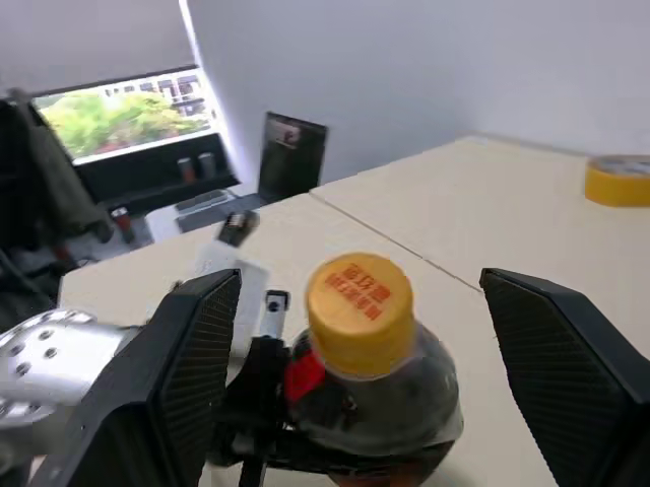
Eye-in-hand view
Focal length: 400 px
the yellow cap at <360, 309> depth from viewpoint:
9.1 cm
camera-to-spot at <502, 309> distance:
9.5 cm
the spot at <349, 220> distance from viewpoint:
58.6 cm
estimated 3D distance, the bottle at <367, 392> to the yellow cap at <360, 309>:
3.5 cm
straight-line distance the spot at <502, 309> to the spot at <349, 220>:
49.3 cm
the bottle at <367, 392> depth:
11.3 cm
